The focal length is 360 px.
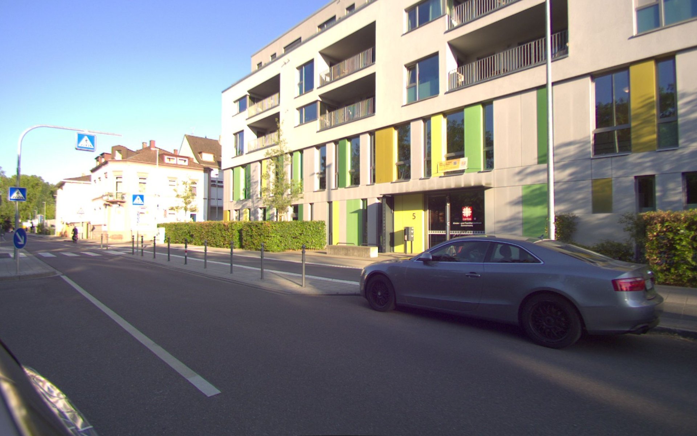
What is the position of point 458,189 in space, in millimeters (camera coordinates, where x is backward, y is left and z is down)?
(-16605, -5283, -1192)

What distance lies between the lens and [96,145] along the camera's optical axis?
1839cm

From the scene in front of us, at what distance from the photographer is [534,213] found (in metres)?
14.3

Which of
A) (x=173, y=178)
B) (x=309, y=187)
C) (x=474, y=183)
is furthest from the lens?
(x=173, y=178)

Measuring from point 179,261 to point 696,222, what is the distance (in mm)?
18585

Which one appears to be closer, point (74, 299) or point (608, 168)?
point (74, 299)

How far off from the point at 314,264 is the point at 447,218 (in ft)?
22.0

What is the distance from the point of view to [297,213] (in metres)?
25.3

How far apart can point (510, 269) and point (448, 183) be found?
1262 centimetres

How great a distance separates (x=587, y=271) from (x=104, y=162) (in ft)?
183

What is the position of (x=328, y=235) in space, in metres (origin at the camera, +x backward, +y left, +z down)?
(-23.28, 0.93, 1.16)

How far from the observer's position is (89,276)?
11.8 meters

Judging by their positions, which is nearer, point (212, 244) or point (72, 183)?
point (212, 244)

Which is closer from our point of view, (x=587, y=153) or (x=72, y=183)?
(x=587, y=153)

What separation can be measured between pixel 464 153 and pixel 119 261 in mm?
17761

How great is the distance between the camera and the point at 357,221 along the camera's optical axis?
69.7 ft

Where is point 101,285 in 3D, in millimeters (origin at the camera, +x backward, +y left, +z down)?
(-9784, 6538, 1802)

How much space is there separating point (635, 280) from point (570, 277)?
0.60 m

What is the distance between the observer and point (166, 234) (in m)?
32.3

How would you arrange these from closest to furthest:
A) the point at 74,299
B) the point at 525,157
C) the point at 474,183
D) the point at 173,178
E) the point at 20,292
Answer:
the point at 74,299, the point at 20,292, the point at 525,157, the point at 474,183, the point at 173,178

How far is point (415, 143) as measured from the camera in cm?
1840

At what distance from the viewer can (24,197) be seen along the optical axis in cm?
1647

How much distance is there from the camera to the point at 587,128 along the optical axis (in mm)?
13038
